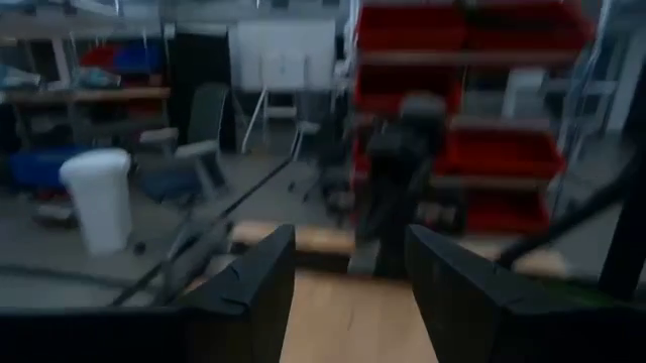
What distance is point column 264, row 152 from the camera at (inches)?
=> It's about 191.7 inches away.
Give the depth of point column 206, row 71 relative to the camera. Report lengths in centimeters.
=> Looks like 415.7 centimeters.
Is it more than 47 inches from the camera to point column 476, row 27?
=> yes
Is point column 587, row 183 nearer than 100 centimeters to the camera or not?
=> no
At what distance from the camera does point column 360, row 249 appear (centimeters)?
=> Looks like 68.2 centimeters.
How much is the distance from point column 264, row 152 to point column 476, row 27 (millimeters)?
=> roughly 3619 millimeters
